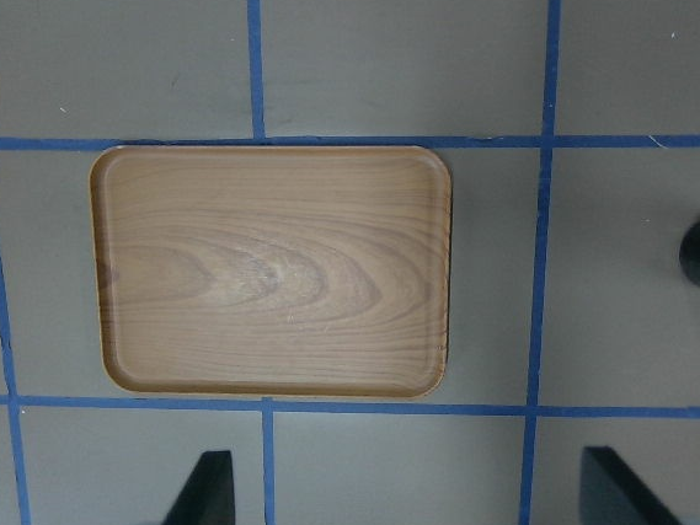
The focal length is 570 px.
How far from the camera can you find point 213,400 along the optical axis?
0.535 meters

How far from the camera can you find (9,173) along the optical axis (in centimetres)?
50.4

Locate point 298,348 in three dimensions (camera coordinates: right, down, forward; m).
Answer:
(-0.047, 0.078, 0.519)

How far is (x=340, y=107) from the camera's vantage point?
477 millimetres

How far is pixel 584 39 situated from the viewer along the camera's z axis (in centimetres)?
45.5

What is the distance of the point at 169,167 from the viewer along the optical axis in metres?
0.495

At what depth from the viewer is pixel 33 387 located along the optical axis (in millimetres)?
543

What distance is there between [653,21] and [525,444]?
0.379 meters

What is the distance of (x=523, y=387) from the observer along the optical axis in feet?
1.690

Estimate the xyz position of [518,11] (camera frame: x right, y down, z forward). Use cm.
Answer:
(13.6, -20.3, 45.4)

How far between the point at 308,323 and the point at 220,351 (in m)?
0.085

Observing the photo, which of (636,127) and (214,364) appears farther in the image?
(214,364)

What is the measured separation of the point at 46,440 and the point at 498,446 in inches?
16.95

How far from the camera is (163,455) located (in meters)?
0.549

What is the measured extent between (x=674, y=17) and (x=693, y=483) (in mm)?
414

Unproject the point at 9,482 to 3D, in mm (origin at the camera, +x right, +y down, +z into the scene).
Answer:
(-334, 216, 565)

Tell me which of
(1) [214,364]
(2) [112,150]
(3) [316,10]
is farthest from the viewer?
(1) [214,364]

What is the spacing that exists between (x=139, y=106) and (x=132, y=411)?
280 millimetres

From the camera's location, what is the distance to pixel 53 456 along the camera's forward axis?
0.556 meters

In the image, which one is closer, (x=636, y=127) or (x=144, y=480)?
(x=636, y=127)

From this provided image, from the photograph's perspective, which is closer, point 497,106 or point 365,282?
point 497,106

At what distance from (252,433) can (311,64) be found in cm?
33.7

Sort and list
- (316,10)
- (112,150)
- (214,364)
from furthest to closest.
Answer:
1. (214,364)
2. (112,150)
3. (316,10)
